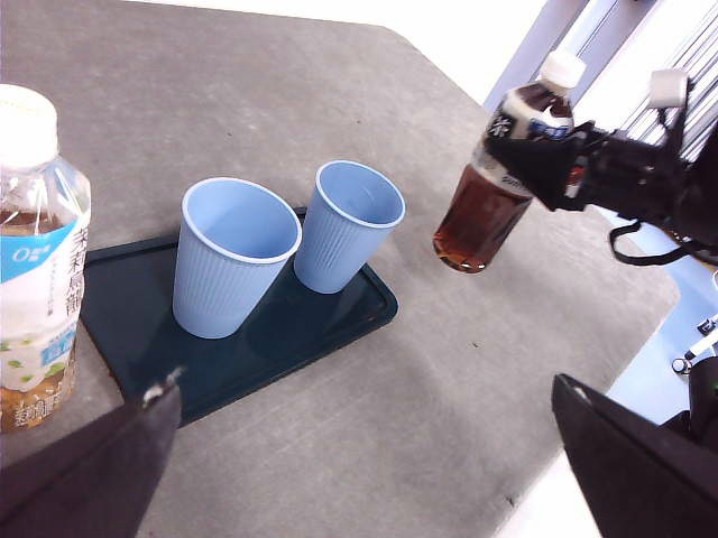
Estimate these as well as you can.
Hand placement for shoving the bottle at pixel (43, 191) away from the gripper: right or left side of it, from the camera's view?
Right

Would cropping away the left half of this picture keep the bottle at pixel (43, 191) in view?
No

